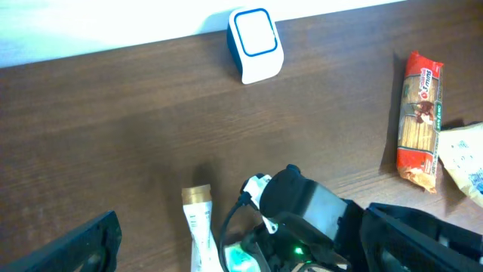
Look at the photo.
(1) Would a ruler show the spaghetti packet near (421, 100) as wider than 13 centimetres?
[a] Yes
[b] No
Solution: [b]
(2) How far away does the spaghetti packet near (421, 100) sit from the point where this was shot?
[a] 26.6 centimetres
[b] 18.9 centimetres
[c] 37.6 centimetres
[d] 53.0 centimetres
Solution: [d]
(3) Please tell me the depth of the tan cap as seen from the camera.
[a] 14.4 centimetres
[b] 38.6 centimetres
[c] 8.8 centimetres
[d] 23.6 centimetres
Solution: [b]
